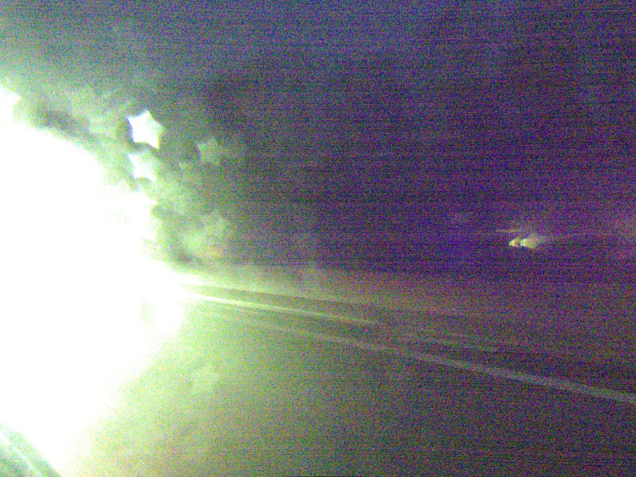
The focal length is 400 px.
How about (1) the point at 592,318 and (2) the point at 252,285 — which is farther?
(2) the point at 252,285

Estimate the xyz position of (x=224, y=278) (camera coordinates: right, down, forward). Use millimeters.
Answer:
(-2370, 978, 10130)

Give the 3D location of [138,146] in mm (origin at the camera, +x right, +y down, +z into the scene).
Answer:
(-862, -428, 1926)

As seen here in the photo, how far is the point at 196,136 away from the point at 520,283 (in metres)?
5.00

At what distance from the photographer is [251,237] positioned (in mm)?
12778

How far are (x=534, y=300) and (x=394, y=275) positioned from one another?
7.18 feet

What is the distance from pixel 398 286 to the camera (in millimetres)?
6742

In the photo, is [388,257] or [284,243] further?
[284,243]

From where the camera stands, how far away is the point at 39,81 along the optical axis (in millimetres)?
1162

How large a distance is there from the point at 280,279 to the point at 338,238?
2.47 meters

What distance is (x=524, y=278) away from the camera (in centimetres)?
542

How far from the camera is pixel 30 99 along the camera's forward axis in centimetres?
116

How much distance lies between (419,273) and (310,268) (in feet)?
8.37

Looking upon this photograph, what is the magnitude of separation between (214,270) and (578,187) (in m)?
42.2

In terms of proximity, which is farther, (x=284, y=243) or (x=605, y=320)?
(x=284, y=243)

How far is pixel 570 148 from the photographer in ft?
132

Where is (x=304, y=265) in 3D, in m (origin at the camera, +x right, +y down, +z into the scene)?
(-0.31, 0.61, 9.15)

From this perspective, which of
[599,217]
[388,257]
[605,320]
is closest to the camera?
[605,320]

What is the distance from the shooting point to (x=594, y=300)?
16.0 feet

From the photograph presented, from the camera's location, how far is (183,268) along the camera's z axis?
37.3 ft

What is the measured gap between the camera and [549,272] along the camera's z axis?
19.0 ft

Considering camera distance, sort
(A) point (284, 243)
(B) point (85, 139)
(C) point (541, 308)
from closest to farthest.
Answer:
(B) point (85, 139)
(C) point (541, 308)
(A) point (284, 243)

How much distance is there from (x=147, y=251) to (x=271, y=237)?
7.00 metres
